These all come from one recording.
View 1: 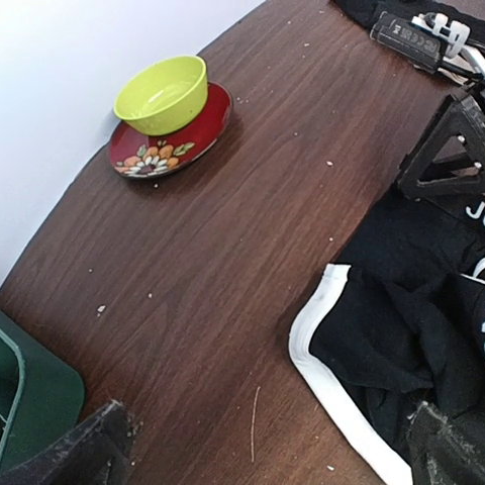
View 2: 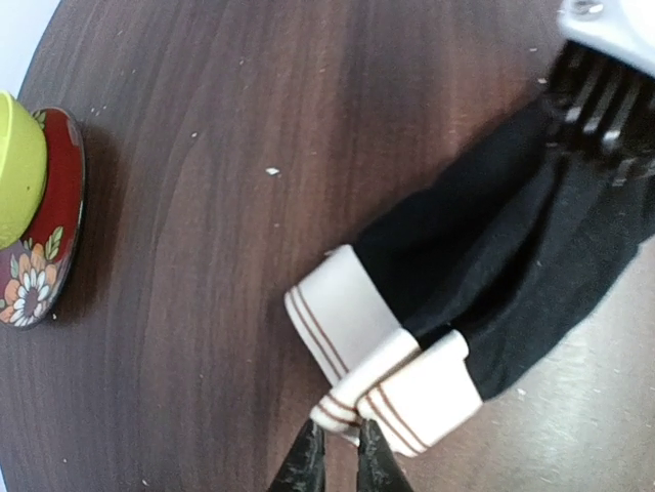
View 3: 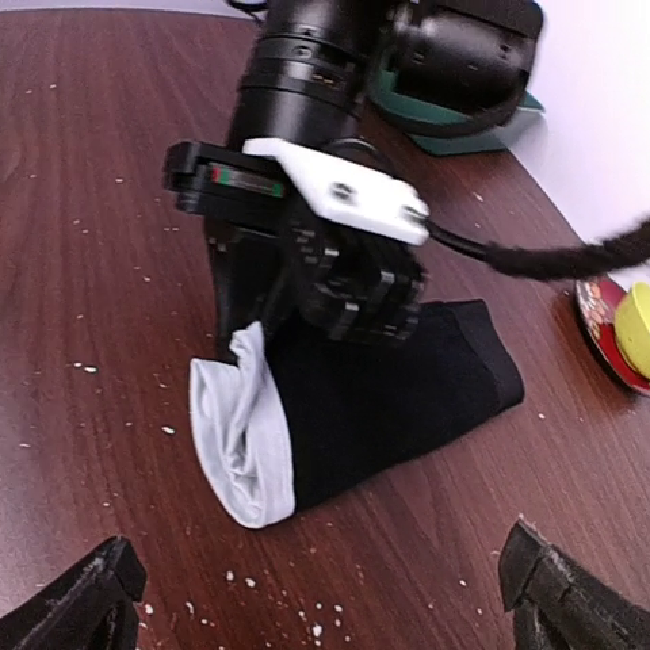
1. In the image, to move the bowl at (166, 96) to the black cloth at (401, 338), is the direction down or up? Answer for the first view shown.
Down.
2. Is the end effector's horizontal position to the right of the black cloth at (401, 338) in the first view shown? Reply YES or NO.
NO.
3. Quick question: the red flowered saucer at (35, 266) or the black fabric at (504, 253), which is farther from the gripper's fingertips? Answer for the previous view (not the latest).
The red flowered saucer.
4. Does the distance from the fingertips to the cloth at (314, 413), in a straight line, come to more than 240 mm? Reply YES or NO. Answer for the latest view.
NO.
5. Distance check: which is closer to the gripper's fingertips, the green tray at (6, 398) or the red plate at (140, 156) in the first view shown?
The green tray.
